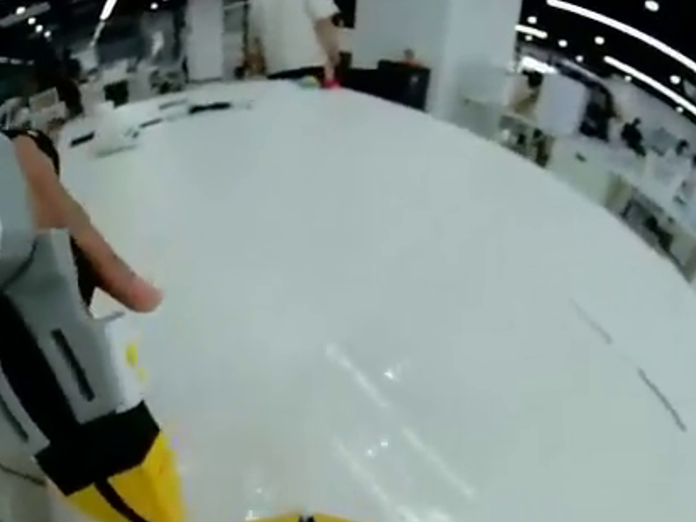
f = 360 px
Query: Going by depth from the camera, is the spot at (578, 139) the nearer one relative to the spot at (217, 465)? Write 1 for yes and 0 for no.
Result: 0
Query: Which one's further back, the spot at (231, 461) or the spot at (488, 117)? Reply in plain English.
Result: The spot at (488, 117) is deeper.
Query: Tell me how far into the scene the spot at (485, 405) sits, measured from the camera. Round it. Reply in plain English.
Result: I'd say 27 cm.
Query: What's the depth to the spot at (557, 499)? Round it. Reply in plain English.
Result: I'd estimate 20 cm.
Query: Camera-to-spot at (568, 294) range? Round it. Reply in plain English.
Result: 43 cm from the camera.
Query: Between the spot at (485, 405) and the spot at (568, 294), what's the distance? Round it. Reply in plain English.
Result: Looks like 26 cm.
